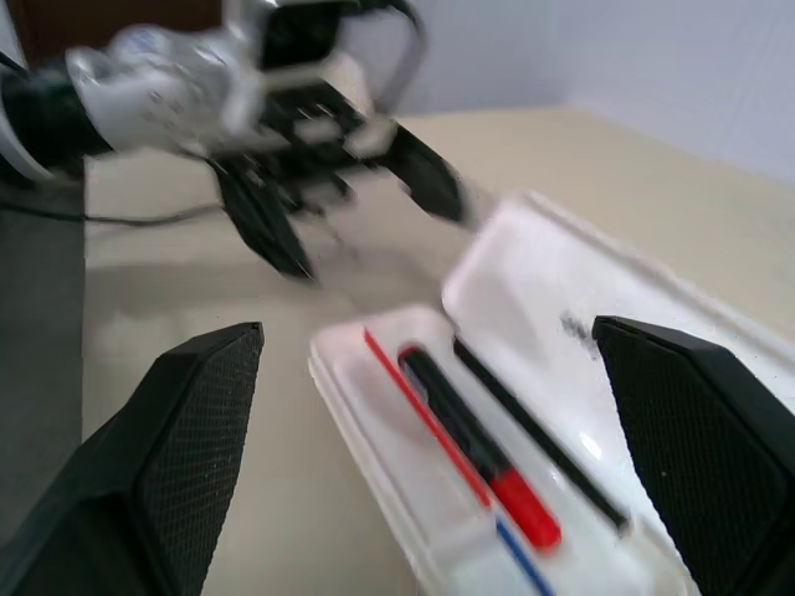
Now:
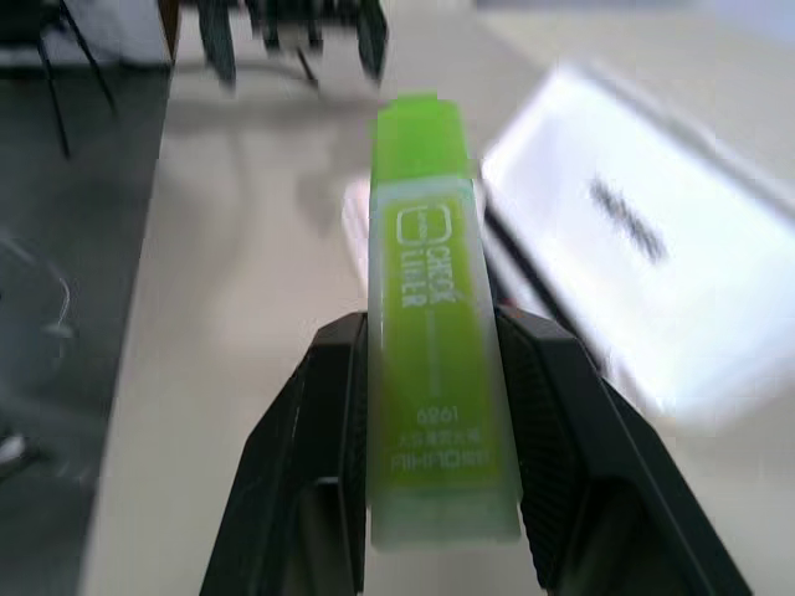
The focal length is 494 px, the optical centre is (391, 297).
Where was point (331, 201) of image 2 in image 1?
[301, 371]
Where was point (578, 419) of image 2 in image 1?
on the gripper
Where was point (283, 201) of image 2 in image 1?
hidden
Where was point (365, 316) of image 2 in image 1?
on the gripper
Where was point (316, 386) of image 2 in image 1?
on the gripper
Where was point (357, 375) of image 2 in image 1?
on the gripper
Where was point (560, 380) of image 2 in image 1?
on the gripper
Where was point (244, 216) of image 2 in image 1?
hidden
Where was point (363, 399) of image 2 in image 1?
on the gripper
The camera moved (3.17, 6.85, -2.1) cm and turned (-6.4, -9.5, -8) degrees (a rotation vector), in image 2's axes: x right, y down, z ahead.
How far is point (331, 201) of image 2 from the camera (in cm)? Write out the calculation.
Match in image 1: (301, 371)
Lens distortion: small
Corrected for the turn = (301, 371) rotated by (6.4, 9.5, 8) degrees = (379, 307)
Shift in y = 307 - 201 = 106 px
Pixels from centre = 307 - 297 = 10 px
Depth = (focal length × move down - pixels from centre × move ahead) / shift = (494 × 6.85 - 10 × (-2.1)) / 106 = (3383.9 - (-21)) / 106 = 3404.9 / 106 = 32.1 cm
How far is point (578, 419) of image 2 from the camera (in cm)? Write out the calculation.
Match in image 1: it moves with the camera, so can't triangulate
Depth ≈ 6.1 cm
